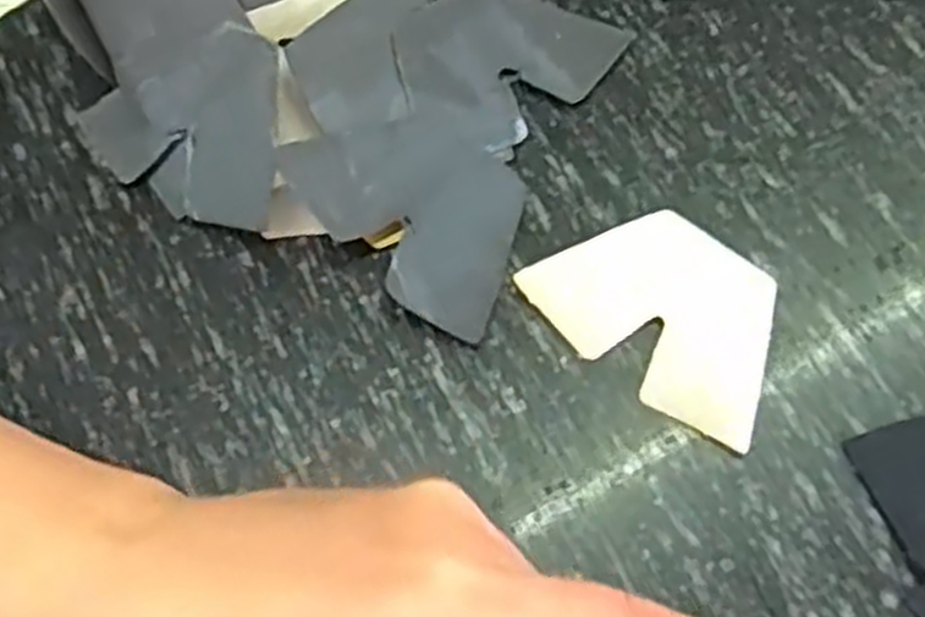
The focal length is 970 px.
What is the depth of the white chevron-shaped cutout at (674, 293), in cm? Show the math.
Opposite edges: (513, 274), (753, 434)
Actual span ≈ 8.9 cm
Span in pixels = √((753 − 513)² + (434 − 274)²) = 288 px
Distance = focal length × actual span ÷ span in pixels = 970 × 8.9 ÷ 288 = 30.0 cm
